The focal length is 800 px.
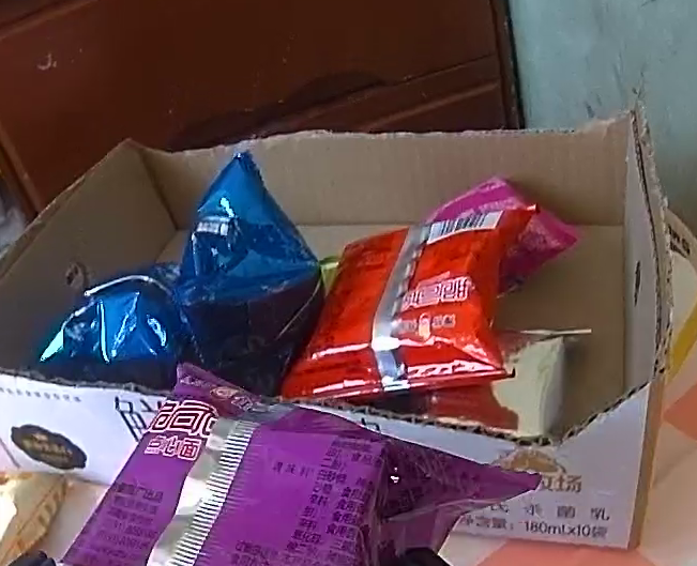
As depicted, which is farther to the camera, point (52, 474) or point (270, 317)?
point (52, 474)

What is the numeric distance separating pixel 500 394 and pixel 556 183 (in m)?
0.15

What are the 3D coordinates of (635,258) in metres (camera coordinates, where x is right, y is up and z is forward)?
(0.122, 0.013, 0.326)

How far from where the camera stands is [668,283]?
0.25 metres

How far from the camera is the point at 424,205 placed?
0.43 metres

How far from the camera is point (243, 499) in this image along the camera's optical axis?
4.93 inches

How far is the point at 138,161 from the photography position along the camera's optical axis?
458 millimetres

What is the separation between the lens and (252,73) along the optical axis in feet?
2.06

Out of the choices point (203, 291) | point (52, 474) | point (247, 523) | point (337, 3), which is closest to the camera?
point (247, 523)

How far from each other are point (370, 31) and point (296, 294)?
0.40 meters

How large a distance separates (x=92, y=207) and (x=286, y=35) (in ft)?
0.88

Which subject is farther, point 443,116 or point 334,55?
point 443,116

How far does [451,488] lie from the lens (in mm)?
140

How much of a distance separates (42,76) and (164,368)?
0.35m

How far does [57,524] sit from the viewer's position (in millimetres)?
326

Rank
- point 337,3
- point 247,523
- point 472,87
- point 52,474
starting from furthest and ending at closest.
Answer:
point 472,87, point 337,3, point 52,474, point 247,523

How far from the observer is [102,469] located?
12.92 inches

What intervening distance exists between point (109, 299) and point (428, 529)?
0.771 feet

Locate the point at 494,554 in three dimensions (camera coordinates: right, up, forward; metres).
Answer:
(0.056, -0.098, 0.280)

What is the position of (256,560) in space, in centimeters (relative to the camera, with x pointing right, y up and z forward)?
(-1.4, -4.3, 11.8)

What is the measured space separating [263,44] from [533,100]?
0.833 feet

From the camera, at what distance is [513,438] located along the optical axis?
24.5cm

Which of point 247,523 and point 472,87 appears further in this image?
point 472,87
